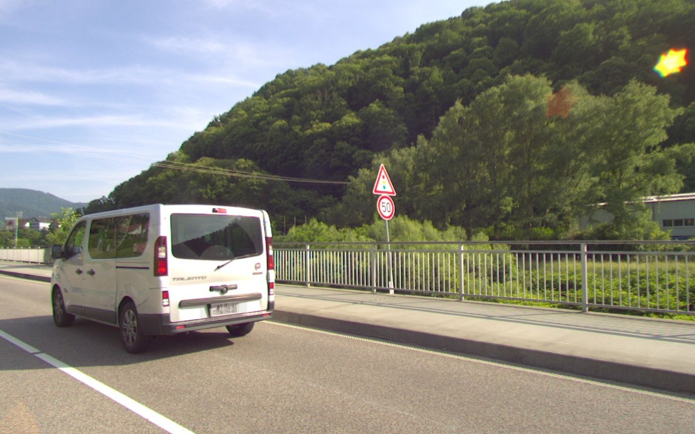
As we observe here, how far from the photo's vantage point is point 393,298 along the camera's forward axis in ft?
32.8

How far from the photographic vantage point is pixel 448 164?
74.9m

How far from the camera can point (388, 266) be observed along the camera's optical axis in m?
10.9

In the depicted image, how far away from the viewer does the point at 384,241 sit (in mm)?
11049

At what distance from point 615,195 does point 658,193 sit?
18.1ft

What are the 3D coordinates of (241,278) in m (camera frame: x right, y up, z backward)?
(-1.18, -0.67, -5.24)

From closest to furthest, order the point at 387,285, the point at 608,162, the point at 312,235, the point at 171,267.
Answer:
the point at 171,267, the point at 312,235, the point at 387,285, the point at 608,162

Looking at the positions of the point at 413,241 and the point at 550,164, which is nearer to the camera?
the point at 413,241

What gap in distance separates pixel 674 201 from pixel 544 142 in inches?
833

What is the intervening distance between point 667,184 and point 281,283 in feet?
224

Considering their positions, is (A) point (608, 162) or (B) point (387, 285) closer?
(B) point (387, 285)

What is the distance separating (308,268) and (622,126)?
6815 cm

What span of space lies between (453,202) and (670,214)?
3134 cm

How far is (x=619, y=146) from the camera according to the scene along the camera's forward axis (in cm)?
6172

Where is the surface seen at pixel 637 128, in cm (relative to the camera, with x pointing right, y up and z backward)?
(3533, 1041, -5718)

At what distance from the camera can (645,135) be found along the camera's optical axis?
57.8 metres

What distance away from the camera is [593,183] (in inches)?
2456

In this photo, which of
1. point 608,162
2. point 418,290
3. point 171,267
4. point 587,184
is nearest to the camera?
point 171,267

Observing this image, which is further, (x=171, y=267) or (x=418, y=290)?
(x=418, y=290)

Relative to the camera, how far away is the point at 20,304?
11.9 metres

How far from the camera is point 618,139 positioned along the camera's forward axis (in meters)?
60.7

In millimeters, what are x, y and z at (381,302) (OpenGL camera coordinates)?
(680, -1709, -9536)

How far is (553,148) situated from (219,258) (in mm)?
65651
